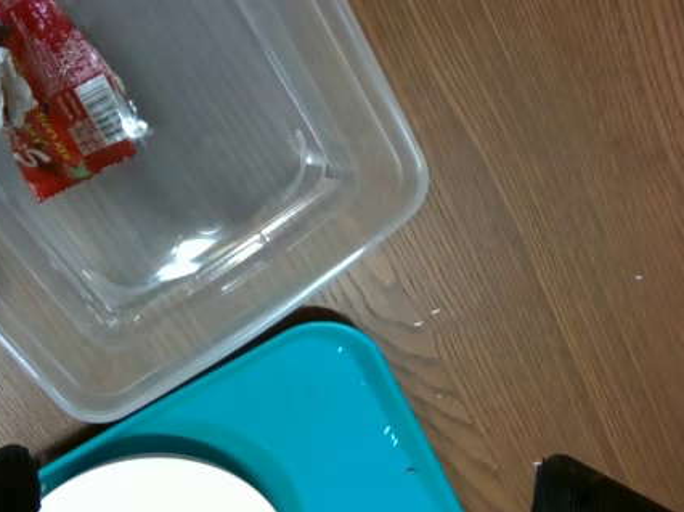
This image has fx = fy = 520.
1. Is the red wrapper right of the gripper or left of it?
(1) left (2) right
1
2. Where is the red wrapper vertically relative to where my hand is pointing, in the wrist camera image?
(1) up by 3 cm (2) down by 3 cm
1
